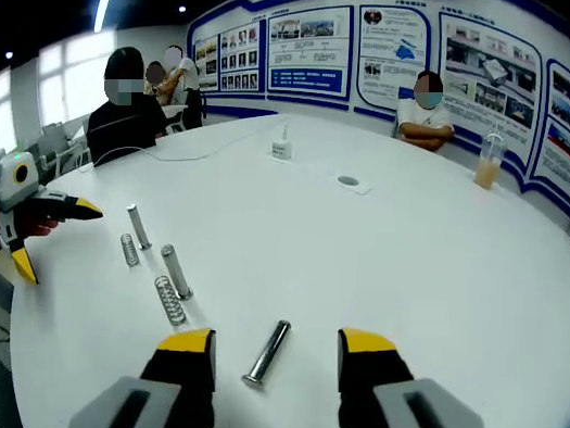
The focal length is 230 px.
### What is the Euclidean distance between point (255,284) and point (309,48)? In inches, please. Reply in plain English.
The straight-line distance between point (255,284) and point (309,48) is 101.9 inches.

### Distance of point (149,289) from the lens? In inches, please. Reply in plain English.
From where the picture was taken, point (149,289) is about 7.5 inches away.

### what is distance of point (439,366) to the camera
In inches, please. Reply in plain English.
Point (439,366) sits 5.0 inches from the camera.

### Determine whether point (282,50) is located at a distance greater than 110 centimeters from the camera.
Yes

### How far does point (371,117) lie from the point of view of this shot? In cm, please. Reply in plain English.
In this image, the depth of point (371,117) is roughly 192.6 centimeters.

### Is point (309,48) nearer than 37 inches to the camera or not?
No

